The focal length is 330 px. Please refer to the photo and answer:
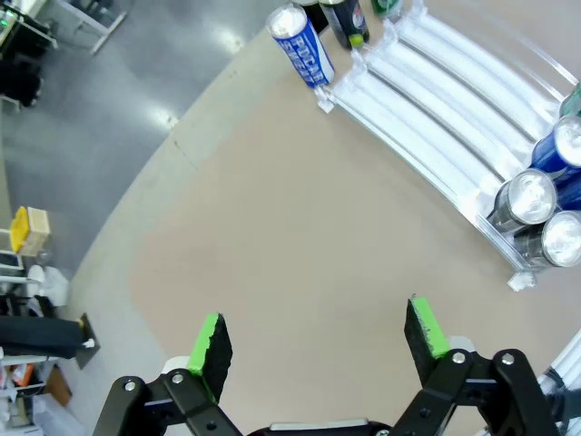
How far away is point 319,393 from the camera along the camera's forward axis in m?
0.42

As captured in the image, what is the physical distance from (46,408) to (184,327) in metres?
2.21

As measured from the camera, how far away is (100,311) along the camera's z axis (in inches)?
70.88

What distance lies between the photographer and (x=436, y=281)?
1.265ft

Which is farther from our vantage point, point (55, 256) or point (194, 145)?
point (55, 256)

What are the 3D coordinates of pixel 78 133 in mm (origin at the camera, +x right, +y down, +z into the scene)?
(-1669, -698, 2164)

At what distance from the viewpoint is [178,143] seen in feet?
5.66

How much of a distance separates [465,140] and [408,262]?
0.18 m

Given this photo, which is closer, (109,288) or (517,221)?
(517,221)

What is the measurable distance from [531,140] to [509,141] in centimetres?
3.4

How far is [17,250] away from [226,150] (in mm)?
2524

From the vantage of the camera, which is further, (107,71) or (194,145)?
(107,71)

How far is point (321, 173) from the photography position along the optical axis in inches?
17.95

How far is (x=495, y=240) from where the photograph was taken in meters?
0.36

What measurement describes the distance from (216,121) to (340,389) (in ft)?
5.00

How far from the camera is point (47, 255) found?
2.13 m

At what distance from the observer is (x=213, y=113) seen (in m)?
1.67

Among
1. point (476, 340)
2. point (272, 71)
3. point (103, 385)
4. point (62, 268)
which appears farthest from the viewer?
point (62, 268)

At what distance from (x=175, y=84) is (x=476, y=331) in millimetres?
1988

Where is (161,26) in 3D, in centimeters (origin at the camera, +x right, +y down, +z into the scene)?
(-94.4, -143.4, 199.1)

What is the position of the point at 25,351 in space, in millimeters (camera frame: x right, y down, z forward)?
(-1432, 702, 1268)

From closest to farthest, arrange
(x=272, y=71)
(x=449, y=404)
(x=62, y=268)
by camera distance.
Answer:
(x=449, y=404) → (x=272, y=71) → (x=62, y=268)

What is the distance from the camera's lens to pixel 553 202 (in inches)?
9.31
